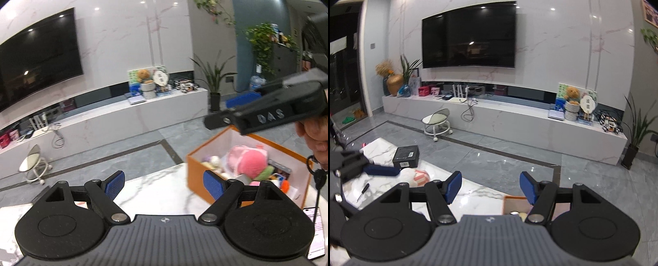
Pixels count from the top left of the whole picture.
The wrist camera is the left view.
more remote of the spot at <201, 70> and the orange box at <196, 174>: spot at <201, 70>
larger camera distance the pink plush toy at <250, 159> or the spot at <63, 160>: spot at <63, 160>
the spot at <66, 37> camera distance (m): 0.93
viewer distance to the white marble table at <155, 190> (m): 0.41
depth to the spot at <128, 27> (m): 1.20
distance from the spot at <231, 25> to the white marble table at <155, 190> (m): 2.26
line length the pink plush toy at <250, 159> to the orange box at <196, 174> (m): 0.14
